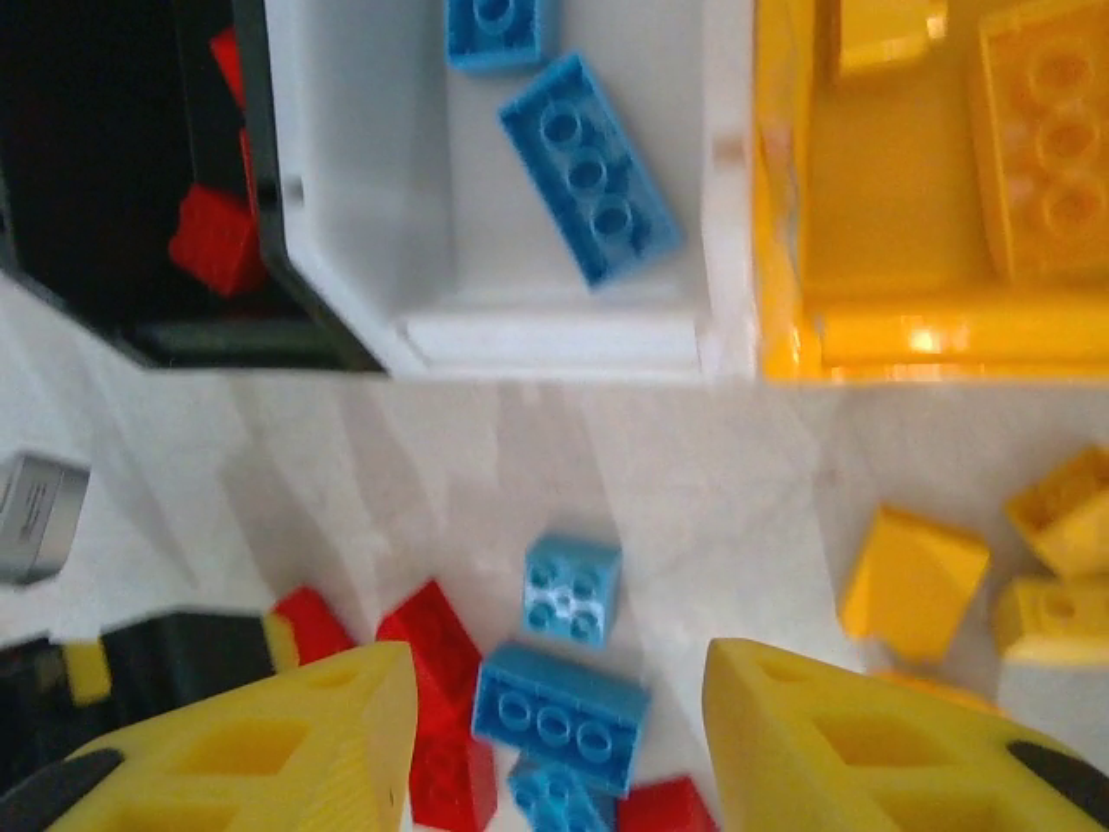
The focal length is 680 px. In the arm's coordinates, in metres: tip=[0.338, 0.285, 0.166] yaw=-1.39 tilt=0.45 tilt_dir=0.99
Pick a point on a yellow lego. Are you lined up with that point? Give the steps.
Yellow lego: at (922, 567)
Spot straight below the gripper: (700, 452)
Error right in the image ≈ 0.068 m
Error up in the image ≈ -0.028 m
Image right, in the arm's axes = (cos(yaw), sin(yaw)) = (cos(-1.39), sin(-1.39)) = (0.180, -0.984)
Image up, in the arm's axes = (-sin(yaw), cos(yaw)) = (0.984, 0.180)
Move = error right * image right + error up * image up = 0.068 * (0.180, -0.984) + (-0.028) * (0.984, 0.180) = (-0.015, -0.072) m
Goal = tip + move = (0.338, 0.285) + (-0.015, -0.072) = (0.323, 0.213) m
Distance to move = sqrt((-0.015)^2 + (-0.072)^2) = 0.074 m
Lined up (within 0.02 m)? 0.074 >= 0.02, so no
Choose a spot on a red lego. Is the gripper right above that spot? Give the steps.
Red lego: at (425, 623)
Spot straight below the gripper: (700, 452)
Error right in the image ≈ -0.104 m
Error up in the image ≈ -0.072 m
Image right, in the arm's axes = (cos(yaw), sin(yaw)) = (cos(-1.39), sin(-1.39)) = (0.180, -0.984)
Image up, in the arm's axes = (-sin(yaw), cos(yaw)) = (0.984, 0.180)
Move = error right * image right + error up * image up = -0.104 * (0.180, -0.984) + (-0.072) * (0.984, 0.180) = (-0.090, 0.089) m
Goal = tip + move = (0.338, 0.285) + (-0.090, 0.089) = (0.248, 0.374) m
Distance to move = sqrt((-0.090)^2 + 0.089^2) = 0.127 m
Lined up (within 0.02 m)? 0.127 >= 0.02, so no
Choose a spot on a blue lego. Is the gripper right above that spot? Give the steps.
Blue lego: at (617, 224)
Spot straight below the gripper: (700, 452)
Error right in the image ≈ -0.023 m
Error up in the image ≈ 0.075 m
Image right, in the arm's axes = (cos(yaw), sin(yaw)) = (cos(-1.39), sin(-1.39)) = (0.180, -0.984)
Image up, in the arm's axes = (-sin(yaw), cos(yaw)) = (0.984, 0.180)
Move = error right * image right + error up * image up = -0.023 * (0.180, -0.984) + 0.075 * (0.984, 0.180) = (0.070, 0.036) m
Goal = tip + move = (0.338, 0.285) + (0.070, 0.036) = (0.408, 0.321) m
Distance to move = sqrt(0.070^2 + 0.036^2) = 0.079 m
Lined up (within 0.02 m)? 0.079 >= 0.02, so no
